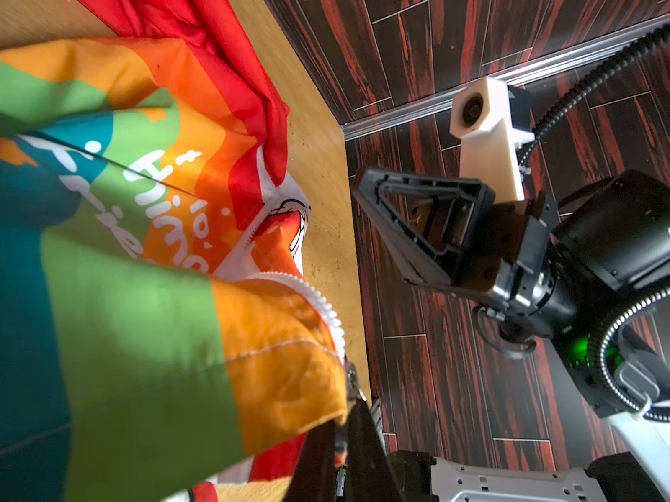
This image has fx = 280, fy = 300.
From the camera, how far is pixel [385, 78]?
0.703 m
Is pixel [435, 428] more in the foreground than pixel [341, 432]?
No
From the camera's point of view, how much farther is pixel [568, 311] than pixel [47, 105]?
0.026 m
